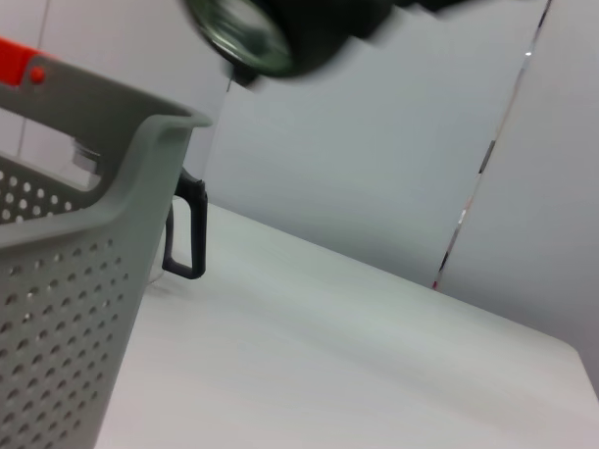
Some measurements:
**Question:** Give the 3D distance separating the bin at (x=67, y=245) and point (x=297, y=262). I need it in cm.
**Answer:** approx 56.9 centimeters

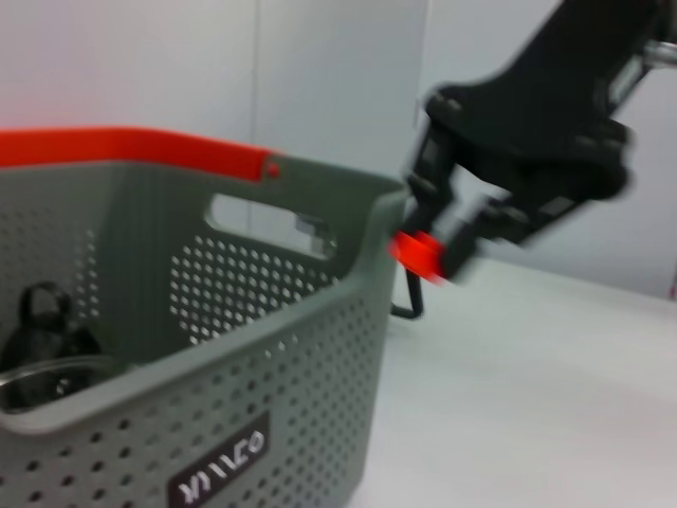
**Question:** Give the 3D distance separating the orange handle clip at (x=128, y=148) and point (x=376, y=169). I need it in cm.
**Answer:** approx 47.0 centimeters

